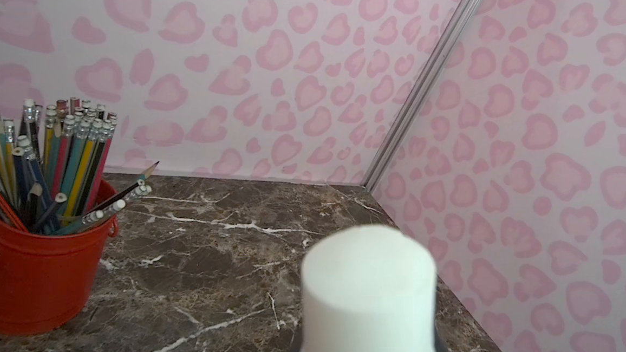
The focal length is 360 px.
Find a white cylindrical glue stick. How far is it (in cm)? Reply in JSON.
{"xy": [369, 271], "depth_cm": 6.1}
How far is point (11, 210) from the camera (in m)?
0.284
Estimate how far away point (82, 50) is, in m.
0.492
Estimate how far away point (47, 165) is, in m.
0.326
